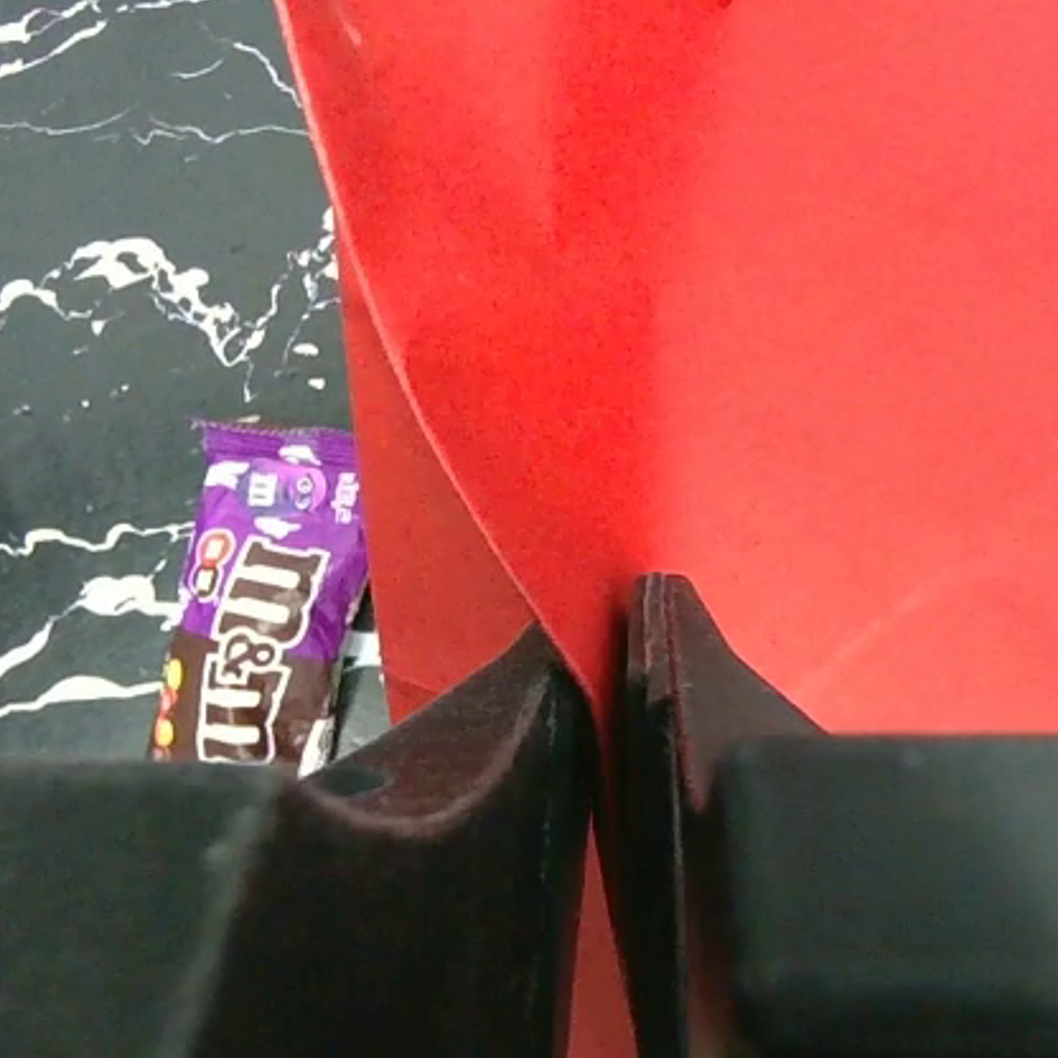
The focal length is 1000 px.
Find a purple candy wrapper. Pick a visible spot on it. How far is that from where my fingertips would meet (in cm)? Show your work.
Where the fingertips would meet: at (621, 592), depth ≈ 14.9 cm
Purple candy wrapper: at (275, 570), depth ≈ 27.1 cm
Forward = object depth - fingertip depth = 27.1 - 14.9 = 12.2 cm
Right of the fingertips ≈ -10.1 cm
Down from the fingertips ≈ 0.8 cm
Total distance = sqrt(forward^2 + right^2 + down^2) = sqrt(12.2^2 + (-10.1)^2 + 0.8^2) = 15.9 cm
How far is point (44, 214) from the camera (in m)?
0.317
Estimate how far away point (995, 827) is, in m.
0.032
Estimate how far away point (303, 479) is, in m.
0.280
